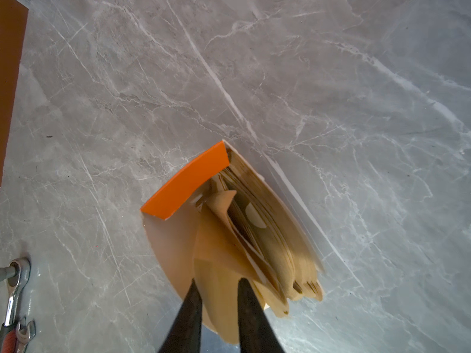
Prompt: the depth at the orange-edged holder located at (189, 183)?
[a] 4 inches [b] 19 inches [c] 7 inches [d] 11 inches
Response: [a] 4 inches

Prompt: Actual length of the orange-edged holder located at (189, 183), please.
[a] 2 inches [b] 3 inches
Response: [a] 2 inches

